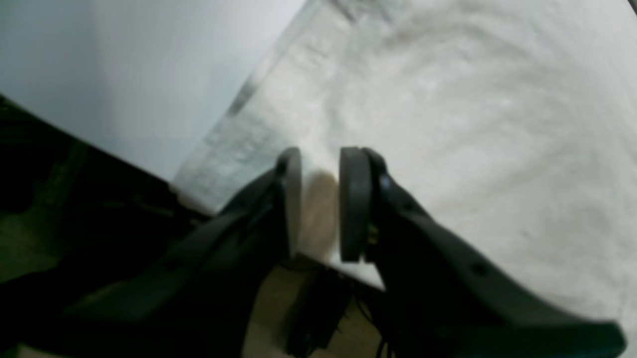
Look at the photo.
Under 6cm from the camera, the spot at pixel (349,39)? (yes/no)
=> no
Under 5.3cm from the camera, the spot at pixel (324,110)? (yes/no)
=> no
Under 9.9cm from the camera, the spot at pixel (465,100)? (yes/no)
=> no
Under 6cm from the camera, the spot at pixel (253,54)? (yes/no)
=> no
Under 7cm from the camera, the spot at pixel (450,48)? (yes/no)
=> no
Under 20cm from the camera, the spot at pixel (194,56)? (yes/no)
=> yes
